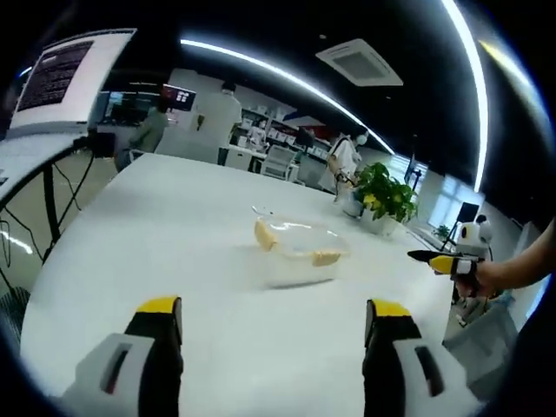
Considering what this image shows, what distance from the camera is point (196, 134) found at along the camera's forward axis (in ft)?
3.708

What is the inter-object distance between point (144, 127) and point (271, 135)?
430.2cm

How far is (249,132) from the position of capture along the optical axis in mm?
4911

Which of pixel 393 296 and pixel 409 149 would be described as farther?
pixel 409 149

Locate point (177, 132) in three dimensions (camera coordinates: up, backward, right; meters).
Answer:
(0.568, -1.031, -0.665)

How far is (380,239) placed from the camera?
75.1 cm

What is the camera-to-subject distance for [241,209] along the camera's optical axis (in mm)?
513

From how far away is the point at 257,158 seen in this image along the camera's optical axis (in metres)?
2.956

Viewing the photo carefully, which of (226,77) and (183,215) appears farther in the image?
(226,77)

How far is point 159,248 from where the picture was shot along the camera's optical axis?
0.249 meters

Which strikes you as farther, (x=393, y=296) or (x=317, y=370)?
(x=393, y=296)

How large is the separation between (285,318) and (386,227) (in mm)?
753

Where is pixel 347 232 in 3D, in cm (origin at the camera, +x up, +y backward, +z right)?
(-6.4, -66.7, 27.6)

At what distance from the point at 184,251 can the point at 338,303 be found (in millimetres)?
274

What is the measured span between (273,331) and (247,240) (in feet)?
0.694

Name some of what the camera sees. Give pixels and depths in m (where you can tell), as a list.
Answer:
- clear food container (295, 253)
- white table (156, 234): 0.276 m

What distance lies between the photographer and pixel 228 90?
6.426 feet

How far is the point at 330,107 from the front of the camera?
473.7 cm
